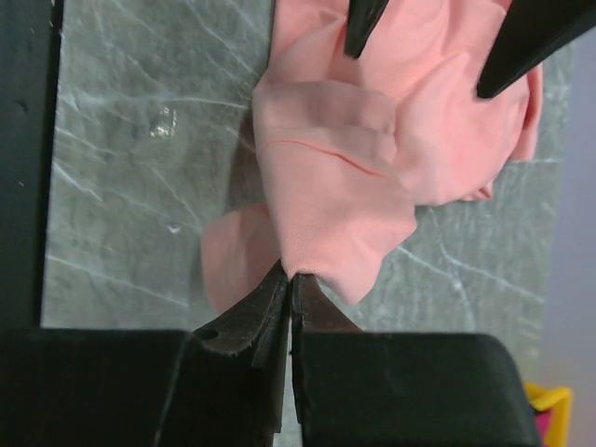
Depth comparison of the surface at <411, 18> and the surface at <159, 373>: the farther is the surface at <411, 18>.
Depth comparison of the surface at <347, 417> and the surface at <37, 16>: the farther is the surface at <37, 16>.
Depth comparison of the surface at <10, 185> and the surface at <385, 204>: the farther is the surface at <10, 185>.
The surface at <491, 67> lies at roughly 7.9 inches from the camera.
